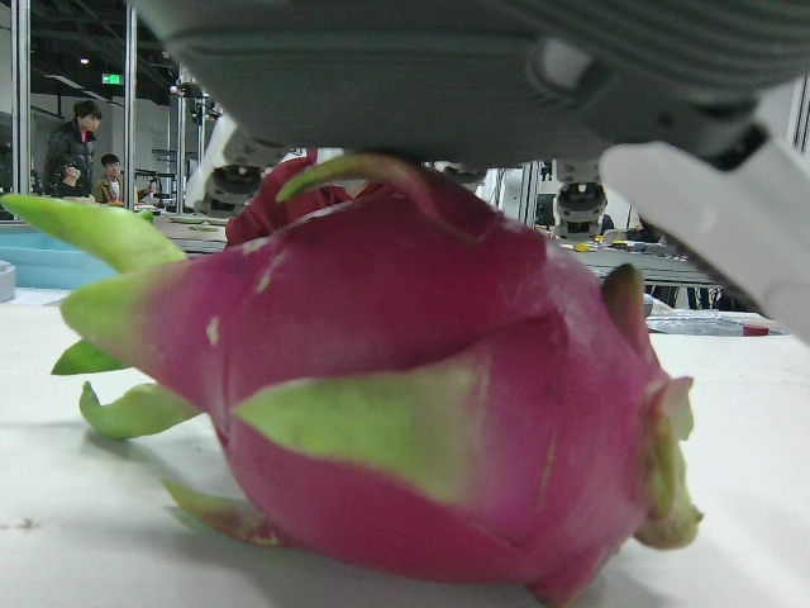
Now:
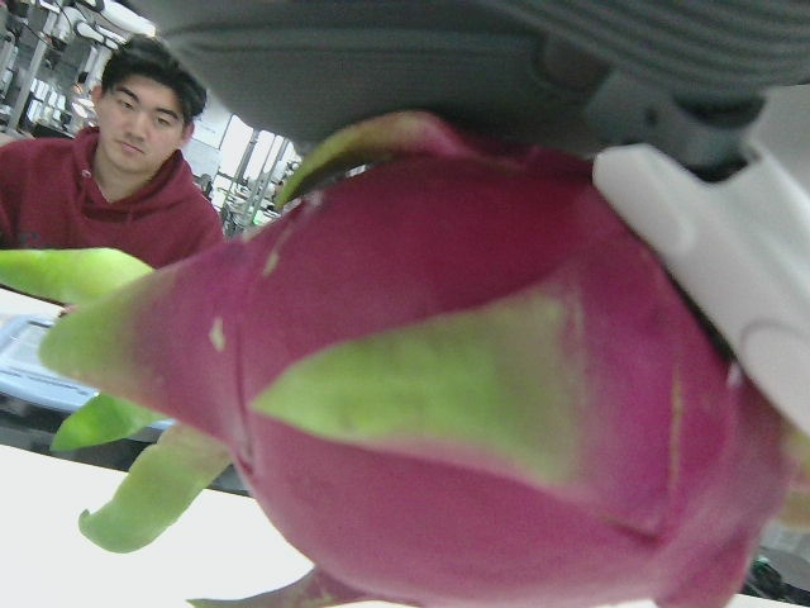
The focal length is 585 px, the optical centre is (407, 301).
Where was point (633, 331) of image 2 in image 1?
moved
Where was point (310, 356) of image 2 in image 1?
moved
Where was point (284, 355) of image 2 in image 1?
moved
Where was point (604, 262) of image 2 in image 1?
moved
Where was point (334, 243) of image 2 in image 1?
moved
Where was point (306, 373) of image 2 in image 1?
moved
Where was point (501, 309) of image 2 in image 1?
moved
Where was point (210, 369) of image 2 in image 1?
moved
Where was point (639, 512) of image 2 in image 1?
moved
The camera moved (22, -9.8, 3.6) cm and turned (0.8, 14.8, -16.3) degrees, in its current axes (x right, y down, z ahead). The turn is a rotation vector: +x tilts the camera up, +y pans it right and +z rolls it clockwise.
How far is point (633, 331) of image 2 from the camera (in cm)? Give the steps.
Same point in image 1: it moved, so can't triangulate
Depth by eye: about 7.7 cm
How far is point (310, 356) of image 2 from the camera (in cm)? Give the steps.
Same point in image 1: it moved, so can't triangulate
Depth by eye: about 8.3 cm
